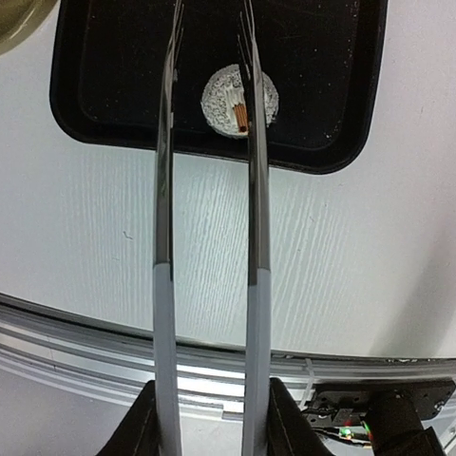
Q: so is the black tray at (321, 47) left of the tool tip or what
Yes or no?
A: No
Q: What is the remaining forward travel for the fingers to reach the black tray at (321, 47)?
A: ~7.5 inches
